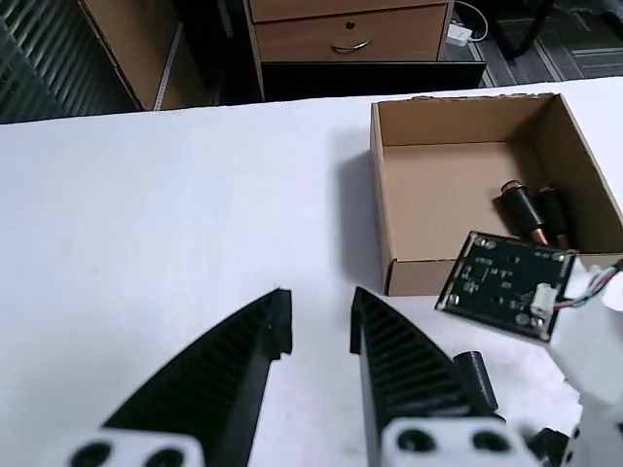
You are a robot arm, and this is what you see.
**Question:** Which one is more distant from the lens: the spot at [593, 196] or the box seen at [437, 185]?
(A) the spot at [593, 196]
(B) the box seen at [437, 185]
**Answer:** B

